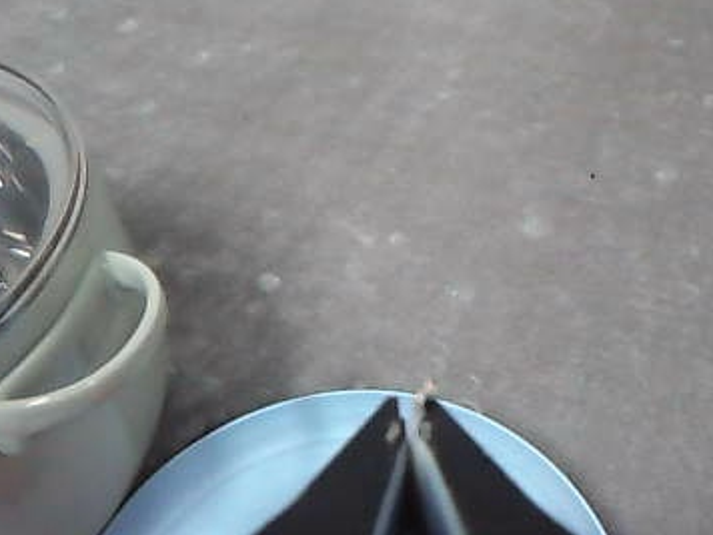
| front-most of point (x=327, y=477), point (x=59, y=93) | point (x=327, y=477) |
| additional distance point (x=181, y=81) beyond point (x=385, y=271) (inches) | 6 |
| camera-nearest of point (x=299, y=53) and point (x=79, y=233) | point (x=79, y=233) |
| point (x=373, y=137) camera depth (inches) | 22 |
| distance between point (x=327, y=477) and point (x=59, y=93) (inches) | 23 |
